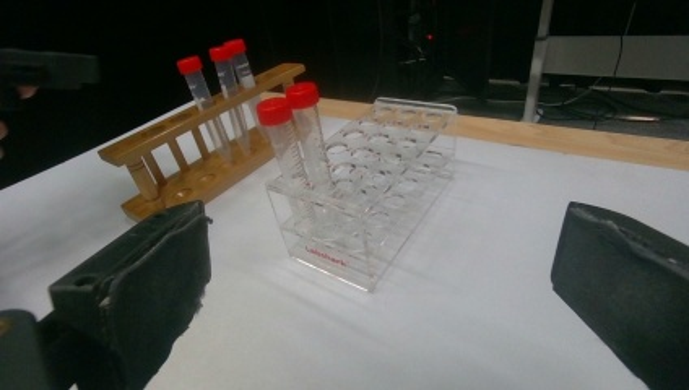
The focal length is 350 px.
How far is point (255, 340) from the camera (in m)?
0.230
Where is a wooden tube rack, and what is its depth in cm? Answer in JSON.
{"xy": [203, 176], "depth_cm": 38.5}
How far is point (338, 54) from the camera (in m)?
1.584
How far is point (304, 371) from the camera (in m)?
0.208
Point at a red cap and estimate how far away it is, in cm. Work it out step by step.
Pixel: (273, 109)
Opposite edges: (257, 111), (290, 111)
Span in the image = 290 - 257 = 33 px
Actual span ≈ 1.9 cm
Depth = focal length × actual span / span in the image = 350 × 1.9 / 33 = 20.2 cm
